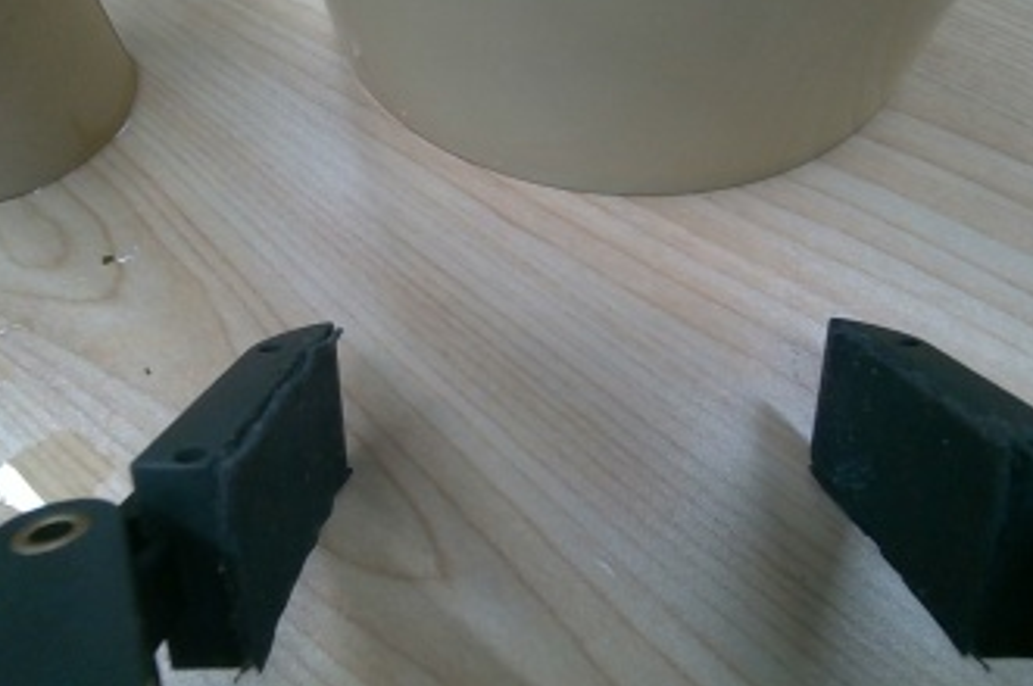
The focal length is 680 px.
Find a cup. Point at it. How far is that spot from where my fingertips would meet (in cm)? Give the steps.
Where the fingertips would meet: pixel (576, 354), depth ≈ 11.2 cm
Cup: pixel (619, 67), depth ≈ 10.4 cm
Ahead = object depth − fingertip depth = 10.4 − 11.2 = -0.8 cm
Right of the fingertips ≈ 0.6 cm
Down from the fingertips ≈ -4.4 cm
Straight-line distance = √(ahead² + right² + down²) = √((-0.8)² + 0.6² + (-4.4)²) = 4.5 cm
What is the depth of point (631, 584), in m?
0.097
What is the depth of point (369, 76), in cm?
13.9
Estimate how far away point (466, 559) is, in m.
0.099
